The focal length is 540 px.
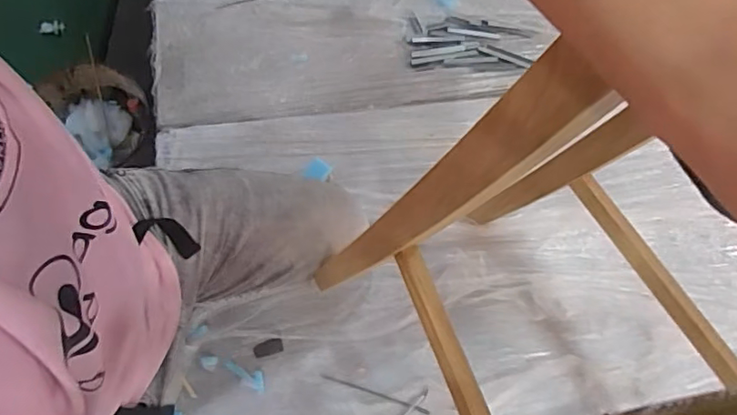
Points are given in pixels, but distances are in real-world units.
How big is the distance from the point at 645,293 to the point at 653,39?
0.826 metres

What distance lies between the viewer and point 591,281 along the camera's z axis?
35.38 inches

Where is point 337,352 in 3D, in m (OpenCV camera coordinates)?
(-0.048, 0.221, 0.832)

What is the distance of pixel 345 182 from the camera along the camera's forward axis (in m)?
0.913

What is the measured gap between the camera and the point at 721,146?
193 millimetres

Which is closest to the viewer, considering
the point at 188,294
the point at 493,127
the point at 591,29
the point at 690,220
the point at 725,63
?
the point at 725,63

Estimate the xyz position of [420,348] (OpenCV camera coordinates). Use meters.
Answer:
(0.079, 0.215, 0.843)

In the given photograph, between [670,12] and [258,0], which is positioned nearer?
[670,12]

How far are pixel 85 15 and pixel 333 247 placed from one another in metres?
1.454

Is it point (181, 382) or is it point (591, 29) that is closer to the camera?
point (591, 29)

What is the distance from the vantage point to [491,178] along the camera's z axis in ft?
1.364

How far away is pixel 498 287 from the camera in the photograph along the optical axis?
2.895 feet

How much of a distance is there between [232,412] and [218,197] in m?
0.338

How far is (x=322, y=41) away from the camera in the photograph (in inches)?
38.92

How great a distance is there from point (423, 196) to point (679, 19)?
31.1cm

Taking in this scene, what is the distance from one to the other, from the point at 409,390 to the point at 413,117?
1.501 ft

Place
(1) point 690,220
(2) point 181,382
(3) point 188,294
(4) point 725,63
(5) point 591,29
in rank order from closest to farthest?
(4) point 725,63
(5) point 591,29
(3) point 188,294
(2) point 181,382
(1) point 690,220

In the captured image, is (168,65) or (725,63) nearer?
(725,63)

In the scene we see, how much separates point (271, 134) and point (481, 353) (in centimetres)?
49.8

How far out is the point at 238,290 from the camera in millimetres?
717

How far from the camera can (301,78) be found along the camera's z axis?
3.150 feet

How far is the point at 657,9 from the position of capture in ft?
0.626

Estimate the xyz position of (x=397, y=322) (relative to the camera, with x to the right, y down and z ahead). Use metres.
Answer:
(0.044, 0.179, 0.852)
